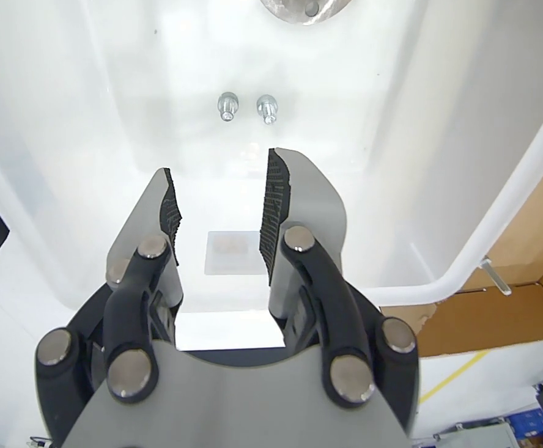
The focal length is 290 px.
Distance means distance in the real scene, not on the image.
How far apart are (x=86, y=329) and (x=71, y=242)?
8.8 cm

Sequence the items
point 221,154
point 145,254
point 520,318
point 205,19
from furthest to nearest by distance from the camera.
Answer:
point 520,318 → point 221,154 → point 205,19 → point 145,254

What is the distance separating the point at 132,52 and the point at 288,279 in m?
0.148

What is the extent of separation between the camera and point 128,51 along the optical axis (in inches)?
5.60

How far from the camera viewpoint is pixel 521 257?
329 mm

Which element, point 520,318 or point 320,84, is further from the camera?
point 520,318

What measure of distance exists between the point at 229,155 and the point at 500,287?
0.950 ft

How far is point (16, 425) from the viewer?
10.336ft

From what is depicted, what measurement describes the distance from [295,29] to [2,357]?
2858 mm

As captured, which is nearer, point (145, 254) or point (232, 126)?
point (145, 254)

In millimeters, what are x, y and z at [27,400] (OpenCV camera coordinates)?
(-2174, 1588, 2581)

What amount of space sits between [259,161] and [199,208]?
0.067m

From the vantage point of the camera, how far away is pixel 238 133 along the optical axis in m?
0.188

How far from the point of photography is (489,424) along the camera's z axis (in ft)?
17.182

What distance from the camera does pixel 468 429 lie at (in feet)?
17.204

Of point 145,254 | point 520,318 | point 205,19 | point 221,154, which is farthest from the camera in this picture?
point 520,318

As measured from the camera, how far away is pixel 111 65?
0.147 meters

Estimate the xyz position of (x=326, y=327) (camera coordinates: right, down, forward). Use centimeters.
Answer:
(1.2, 2.3, 7.2)

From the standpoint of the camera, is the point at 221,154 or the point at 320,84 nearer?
the point at 320,84

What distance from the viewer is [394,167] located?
216 millimetres

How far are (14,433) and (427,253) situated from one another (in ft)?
16.531

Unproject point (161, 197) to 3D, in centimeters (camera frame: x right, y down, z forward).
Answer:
(-4.2, -0.9, 10.4)

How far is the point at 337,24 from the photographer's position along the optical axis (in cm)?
14.4
